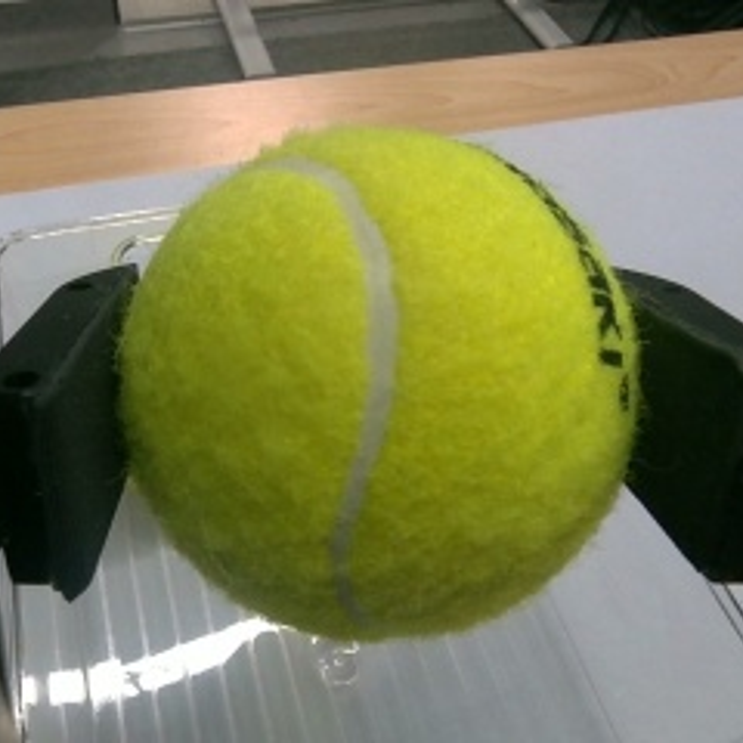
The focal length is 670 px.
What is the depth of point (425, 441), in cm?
7.4
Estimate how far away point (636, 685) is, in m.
0.215
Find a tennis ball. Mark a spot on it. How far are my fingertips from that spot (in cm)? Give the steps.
Where the fingertips would meet: pixel (351, 342), depth ≈ 10.8 cm
Tennis ball: pixel (379, 332), depth ≈ 7.3 cm
Forward = object depth - fingertip depth = 7.3 - 10.8 = -3.5 cm
Right of the fingertips ≈ 0.2 cm
Down from the fingertips ≈ 0.0 cm
Straight-line distance = √(forward² + right² + down²) = √((-3.5)² + 0.2² + 0.0²) = 3.5 cm
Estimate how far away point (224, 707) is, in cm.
19.9
